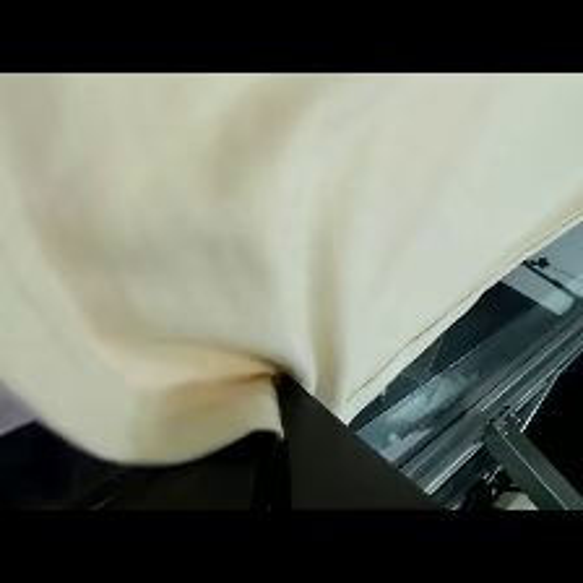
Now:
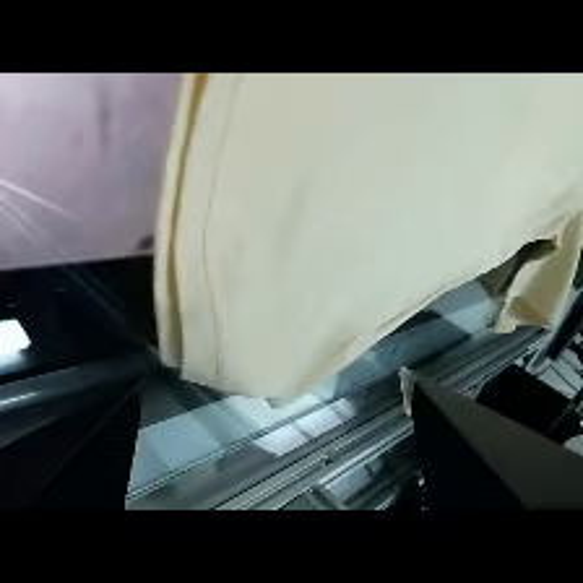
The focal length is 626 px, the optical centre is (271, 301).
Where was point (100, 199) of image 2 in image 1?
out of view
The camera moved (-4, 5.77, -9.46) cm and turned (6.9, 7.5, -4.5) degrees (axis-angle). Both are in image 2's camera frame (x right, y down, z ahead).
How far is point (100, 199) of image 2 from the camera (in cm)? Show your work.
Same point in image 1: out of view, so can't triangulate
Estimated depth ≈ 18.8 cm
